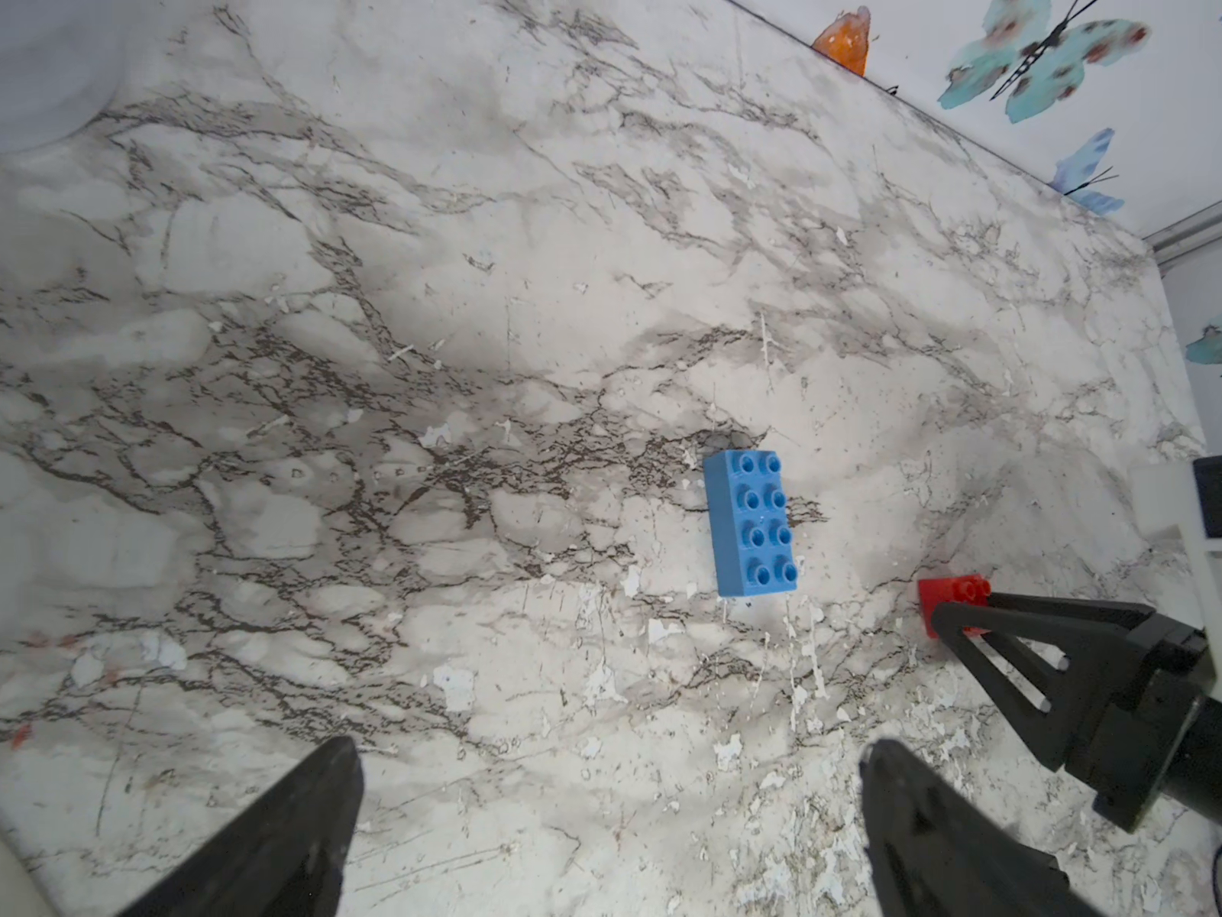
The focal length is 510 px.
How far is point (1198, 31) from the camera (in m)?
0.40
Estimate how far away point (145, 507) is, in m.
0.17
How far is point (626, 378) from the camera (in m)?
0.25
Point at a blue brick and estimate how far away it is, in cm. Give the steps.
Pixel: (751, 522)
Edge pixels: (711, 527), (787, 518)
Span in pixels = √((787 - 711)² + (527 - 518)²) = 77 px
Actual span ≈ 3.6 cm
Depth = focal length · actual span / span in pixels = 510 · 3.6 / 77 = 23.8 cm
